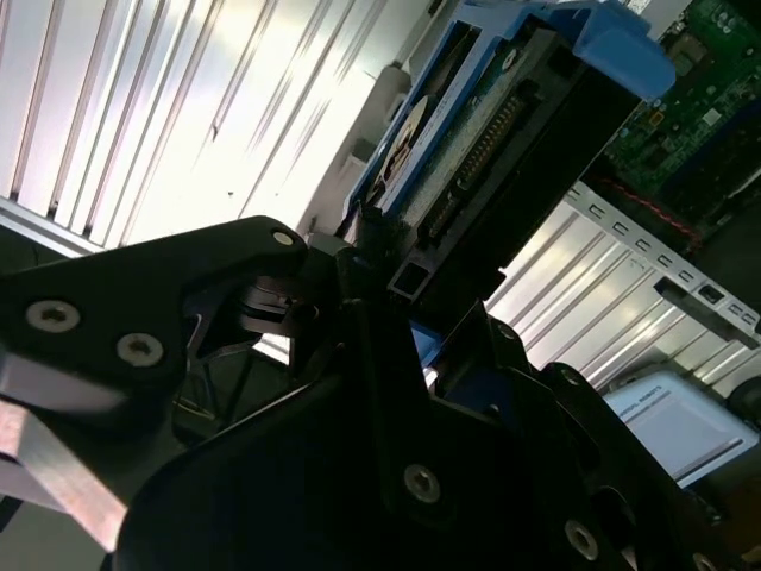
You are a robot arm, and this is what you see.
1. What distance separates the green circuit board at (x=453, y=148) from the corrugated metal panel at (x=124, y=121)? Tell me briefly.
It's about 45.6 centimetres.
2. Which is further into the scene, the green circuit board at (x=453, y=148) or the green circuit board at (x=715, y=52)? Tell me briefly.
The green circuit board at (x=715, y=52), by depth.
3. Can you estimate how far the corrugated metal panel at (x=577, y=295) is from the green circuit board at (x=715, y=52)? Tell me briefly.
Just about 26.6 centimetres.
